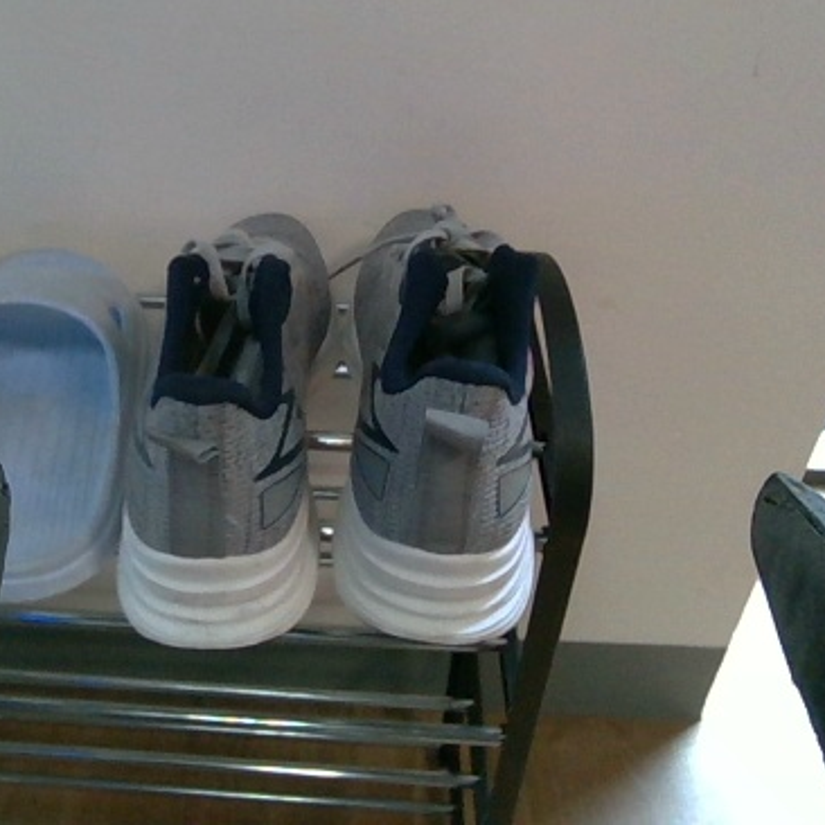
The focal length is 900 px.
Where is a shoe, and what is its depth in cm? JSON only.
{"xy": [222, 533], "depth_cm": 34.4}
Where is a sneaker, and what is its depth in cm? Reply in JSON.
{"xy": [431, 537], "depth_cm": 33.6}
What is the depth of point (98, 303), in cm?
44.2
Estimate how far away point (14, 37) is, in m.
0.515
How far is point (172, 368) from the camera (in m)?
0.351
